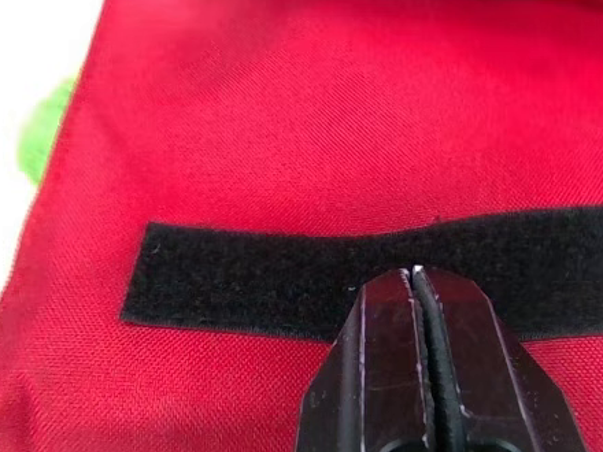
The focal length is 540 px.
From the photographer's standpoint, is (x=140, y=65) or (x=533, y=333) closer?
(x=533, y=333)

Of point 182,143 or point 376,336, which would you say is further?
point 182,143

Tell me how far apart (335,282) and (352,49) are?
65mm

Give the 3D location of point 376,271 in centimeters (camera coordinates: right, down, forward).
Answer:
(1.5, 0.9, 10.5)

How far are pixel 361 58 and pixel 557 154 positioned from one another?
5.4 centimetres

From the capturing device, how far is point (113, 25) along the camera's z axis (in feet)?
0.508

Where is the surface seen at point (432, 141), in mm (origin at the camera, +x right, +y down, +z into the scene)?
(30, -19, 121)

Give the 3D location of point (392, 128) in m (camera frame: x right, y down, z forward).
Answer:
(0.021, -0.023, 0.125)

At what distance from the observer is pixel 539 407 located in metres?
0.058

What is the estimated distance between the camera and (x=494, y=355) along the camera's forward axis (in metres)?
0.065

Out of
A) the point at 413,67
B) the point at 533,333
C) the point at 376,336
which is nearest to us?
the point at 376,336

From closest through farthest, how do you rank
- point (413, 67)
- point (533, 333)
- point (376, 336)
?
1. point (376, 336)
2. point (533, 333)
3. point (413, 67)

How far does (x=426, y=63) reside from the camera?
0.135 m

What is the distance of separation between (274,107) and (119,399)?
74 millimetres

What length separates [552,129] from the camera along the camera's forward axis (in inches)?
4.74

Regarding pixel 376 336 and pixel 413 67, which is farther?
pixel 413 67

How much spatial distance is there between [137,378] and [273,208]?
0.144ft

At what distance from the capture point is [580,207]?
0.106 meters

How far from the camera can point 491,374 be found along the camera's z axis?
0.062m

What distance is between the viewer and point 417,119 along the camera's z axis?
0.125m

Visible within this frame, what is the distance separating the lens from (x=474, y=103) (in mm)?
127

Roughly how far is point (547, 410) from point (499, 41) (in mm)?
112

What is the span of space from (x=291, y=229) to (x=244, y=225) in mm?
10
